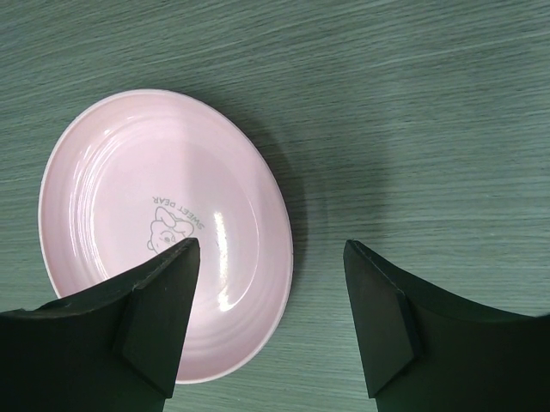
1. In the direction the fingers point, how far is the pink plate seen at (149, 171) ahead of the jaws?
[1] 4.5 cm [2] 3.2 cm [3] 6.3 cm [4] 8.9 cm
[4]
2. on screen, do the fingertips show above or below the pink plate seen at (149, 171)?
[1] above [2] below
[2]
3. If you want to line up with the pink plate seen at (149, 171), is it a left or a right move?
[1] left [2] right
[1]
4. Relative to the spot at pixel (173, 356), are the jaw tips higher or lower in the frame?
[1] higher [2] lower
[1]
